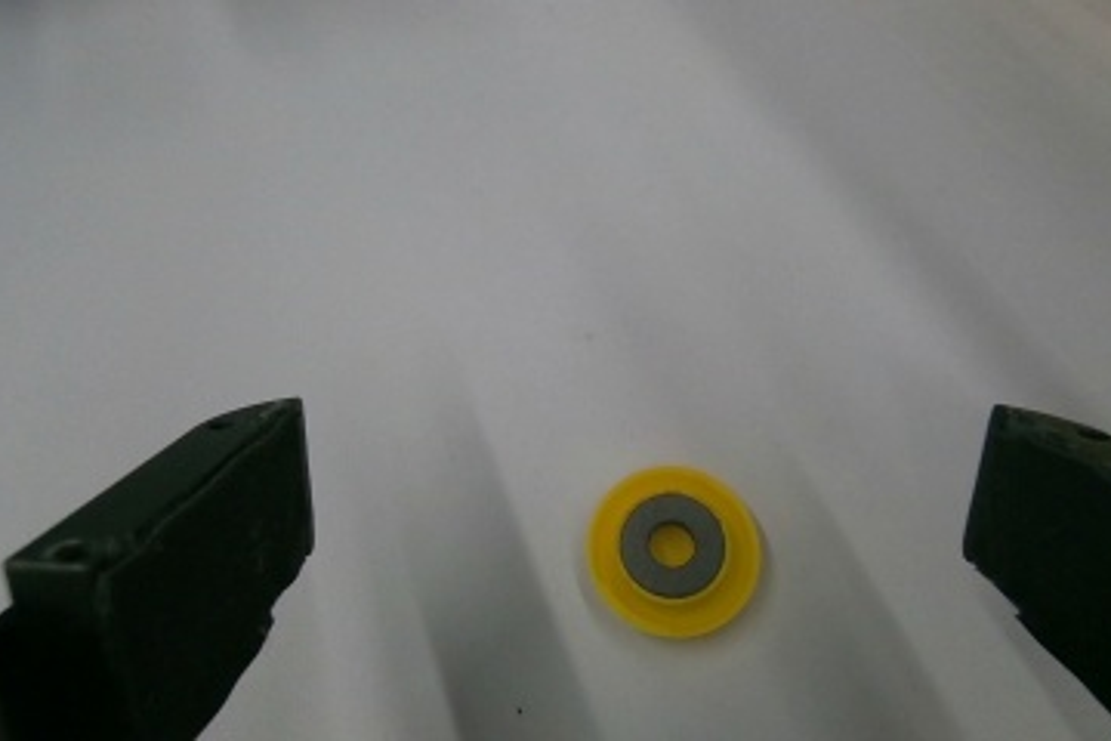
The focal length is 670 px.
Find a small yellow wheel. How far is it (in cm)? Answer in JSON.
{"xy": [674, 548], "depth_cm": 12.0}
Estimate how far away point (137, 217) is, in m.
0.176
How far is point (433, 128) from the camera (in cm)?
18.2
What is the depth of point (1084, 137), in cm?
16.1
